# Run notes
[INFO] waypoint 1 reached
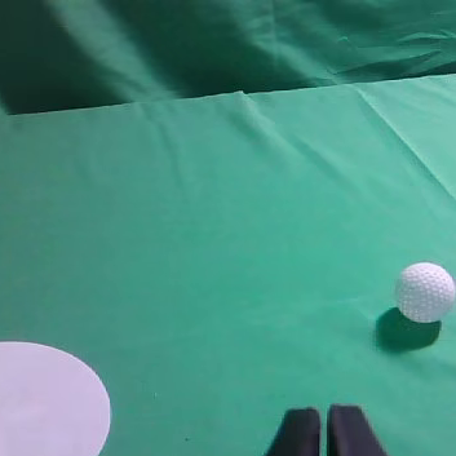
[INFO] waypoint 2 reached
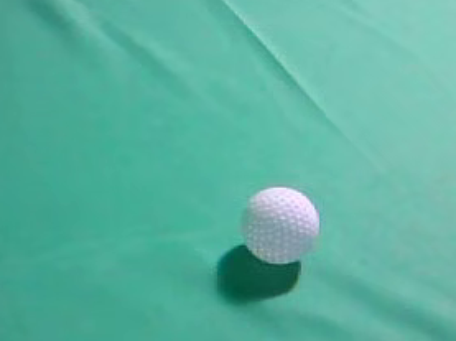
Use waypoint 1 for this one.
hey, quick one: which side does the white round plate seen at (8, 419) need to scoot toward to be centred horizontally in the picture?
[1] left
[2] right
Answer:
2
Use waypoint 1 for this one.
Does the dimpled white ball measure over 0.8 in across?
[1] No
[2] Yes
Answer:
2
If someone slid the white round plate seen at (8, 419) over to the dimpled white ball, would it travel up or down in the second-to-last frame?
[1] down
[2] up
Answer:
2
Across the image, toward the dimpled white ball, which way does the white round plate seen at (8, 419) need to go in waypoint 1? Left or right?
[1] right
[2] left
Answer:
1
